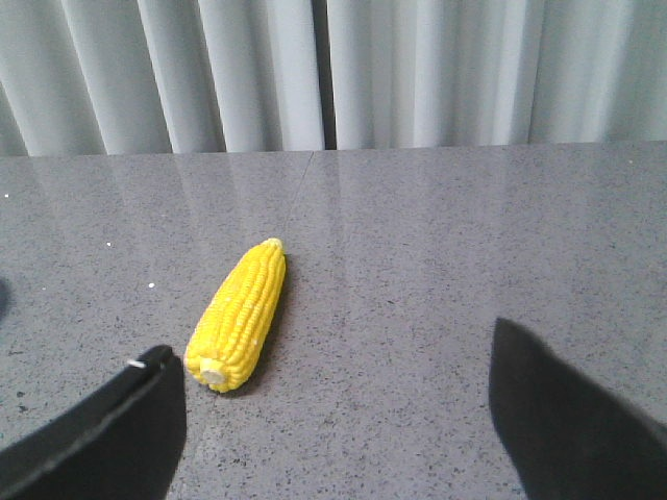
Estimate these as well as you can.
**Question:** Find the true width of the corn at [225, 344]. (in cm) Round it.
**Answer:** 5 cm

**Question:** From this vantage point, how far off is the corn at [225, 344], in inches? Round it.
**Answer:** 14 in

